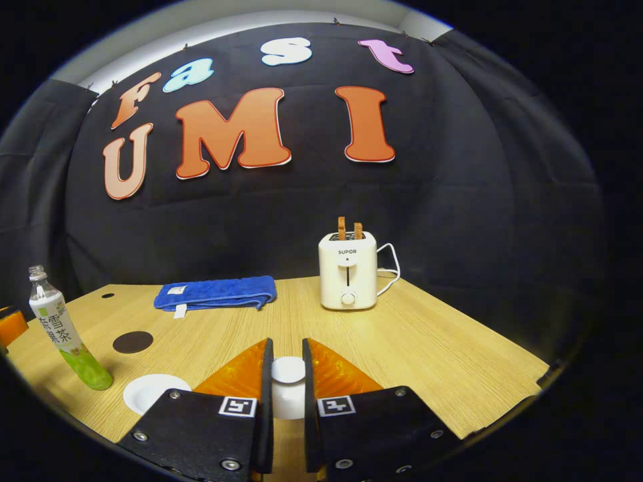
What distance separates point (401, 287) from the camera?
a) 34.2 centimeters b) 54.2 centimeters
b) 54.2 centimeters
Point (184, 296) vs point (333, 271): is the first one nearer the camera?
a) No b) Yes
a) No
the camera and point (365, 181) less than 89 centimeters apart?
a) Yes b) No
a) Yes
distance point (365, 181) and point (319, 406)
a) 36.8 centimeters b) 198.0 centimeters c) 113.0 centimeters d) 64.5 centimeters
d) 64.5 centimeters
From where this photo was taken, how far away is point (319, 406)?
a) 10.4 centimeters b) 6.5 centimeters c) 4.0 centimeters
b) 6.5 centimeters
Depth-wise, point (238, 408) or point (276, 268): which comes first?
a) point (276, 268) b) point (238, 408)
b) point (238, 408)
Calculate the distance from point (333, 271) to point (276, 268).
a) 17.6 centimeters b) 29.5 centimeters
b) 29.5 centimeters
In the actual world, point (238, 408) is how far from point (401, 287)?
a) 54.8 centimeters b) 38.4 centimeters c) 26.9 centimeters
a) 54.8 centimeters
